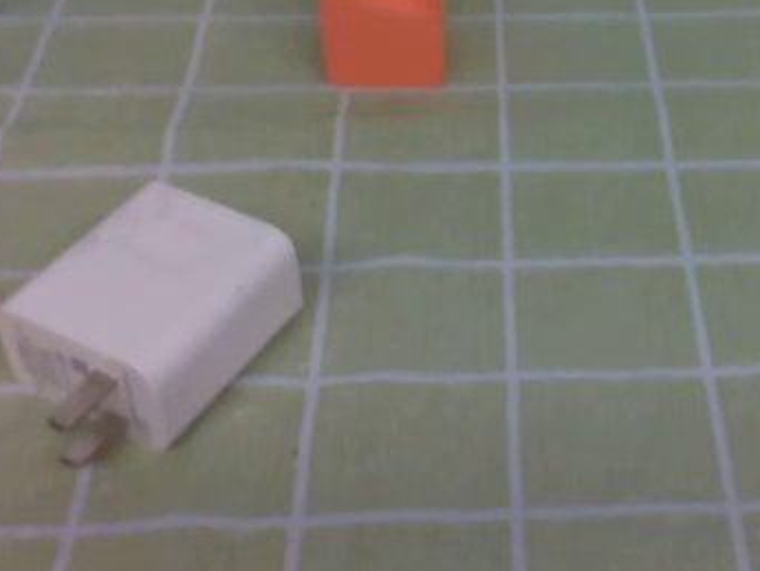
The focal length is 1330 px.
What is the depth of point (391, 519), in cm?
30.4
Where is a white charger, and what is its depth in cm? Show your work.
Position in the image: (153, 311)
Edges: (52, 402), (268, 224)
Size in the image = √((268 - 52)² + (402 - 224)²) = 280 px
Real size ≈ 6.6 cm
Distance from the camera = focal length × real size / size in the image = 1330 × 6.6 / 280 = 31.4 cm
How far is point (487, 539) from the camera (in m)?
0.301
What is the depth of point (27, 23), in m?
0.453
